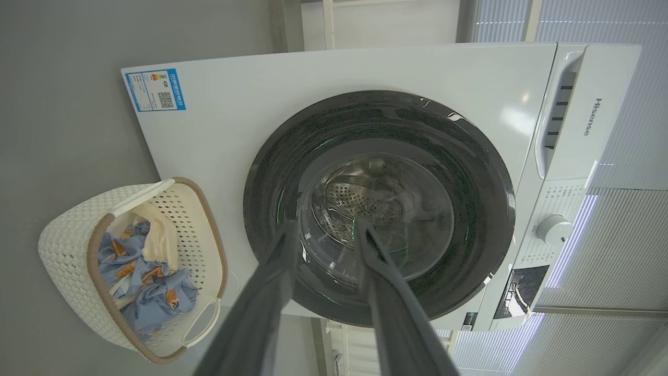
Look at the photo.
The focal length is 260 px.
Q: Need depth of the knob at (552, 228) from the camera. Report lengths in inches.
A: The depth is 14.3 inches.
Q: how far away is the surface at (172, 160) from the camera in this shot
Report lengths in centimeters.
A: Roughly 42.0 centimeters.
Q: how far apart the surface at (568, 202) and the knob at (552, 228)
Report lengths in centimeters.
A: 4.3 centimeters
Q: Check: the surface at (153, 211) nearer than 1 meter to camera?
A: yep
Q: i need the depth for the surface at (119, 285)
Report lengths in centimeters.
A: 35.4 centimeters, roughly.
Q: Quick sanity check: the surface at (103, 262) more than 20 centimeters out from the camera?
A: yep
